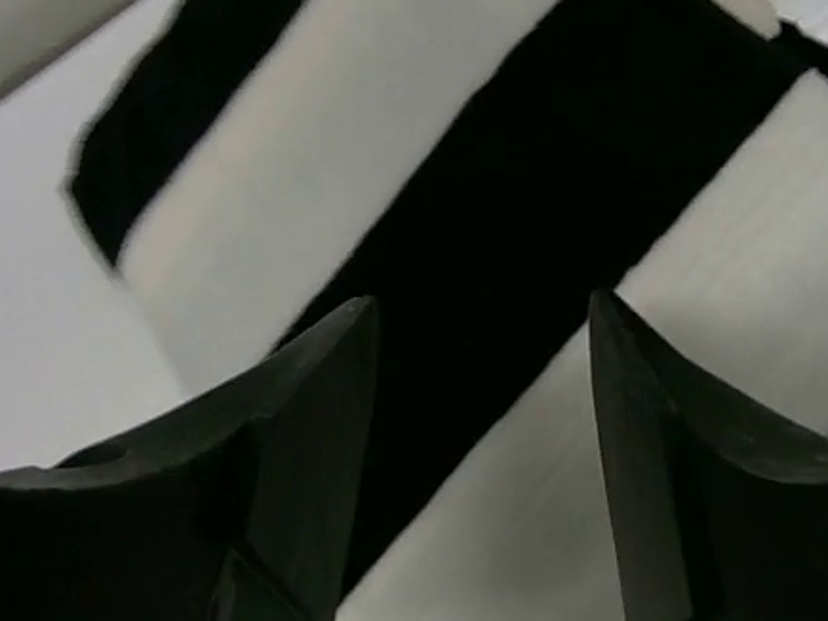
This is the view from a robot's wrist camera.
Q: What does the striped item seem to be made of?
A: Soft fabric
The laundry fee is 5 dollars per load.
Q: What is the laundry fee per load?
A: 5 dollars
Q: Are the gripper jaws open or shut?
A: The gripper jaws are open.
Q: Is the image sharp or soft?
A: Soft and slightly blurry
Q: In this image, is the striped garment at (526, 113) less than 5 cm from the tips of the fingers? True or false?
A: false
